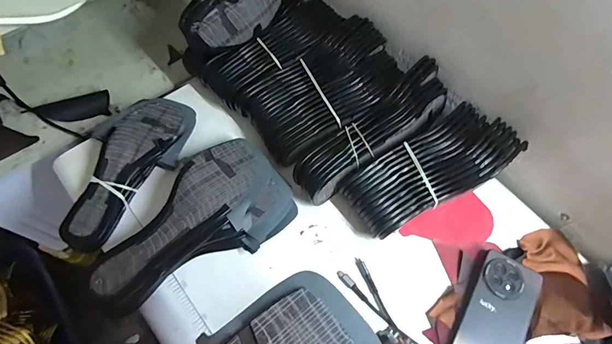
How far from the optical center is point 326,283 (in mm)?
255

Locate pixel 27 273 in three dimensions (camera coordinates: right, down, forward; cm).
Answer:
(-80.7, 29.3, 109.7)

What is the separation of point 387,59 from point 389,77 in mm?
40

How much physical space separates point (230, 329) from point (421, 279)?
336 mm

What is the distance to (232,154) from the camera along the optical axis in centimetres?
53.0

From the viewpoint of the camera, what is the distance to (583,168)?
48.8cm

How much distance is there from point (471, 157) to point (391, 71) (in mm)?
169

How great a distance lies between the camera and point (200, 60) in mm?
582

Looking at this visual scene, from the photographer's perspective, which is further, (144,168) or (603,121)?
(144,168)

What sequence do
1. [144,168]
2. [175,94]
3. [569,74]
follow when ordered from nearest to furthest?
1. [569,74]
2. [144,168]
3. [175,94]

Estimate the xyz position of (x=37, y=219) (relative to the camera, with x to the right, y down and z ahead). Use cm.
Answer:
(-53.2, 9.4, 74.8)

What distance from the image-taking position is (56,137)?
63.3 cm

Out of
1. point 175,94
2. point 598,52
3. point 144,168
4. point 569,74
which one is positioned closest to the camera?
point 598,52

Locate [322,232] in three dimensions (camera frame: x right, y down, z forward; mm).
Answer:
(24, 86, 533)

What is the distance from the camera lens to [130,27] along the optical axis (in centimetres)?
77.5

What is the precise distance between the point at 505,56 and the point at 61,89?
2.364 feet

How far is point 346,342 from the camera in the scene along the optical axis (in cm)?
24.2

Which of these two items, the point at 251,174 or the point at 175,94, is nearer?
the point at 251,174

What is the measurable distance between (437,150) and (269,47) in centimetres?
30.0

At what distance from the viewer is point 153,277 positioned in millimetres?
459

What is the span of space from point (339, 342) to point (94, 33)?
0.78 metres

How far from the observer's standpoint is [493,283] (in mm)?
490

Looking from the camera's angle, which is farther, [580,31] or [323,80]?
[323,80]
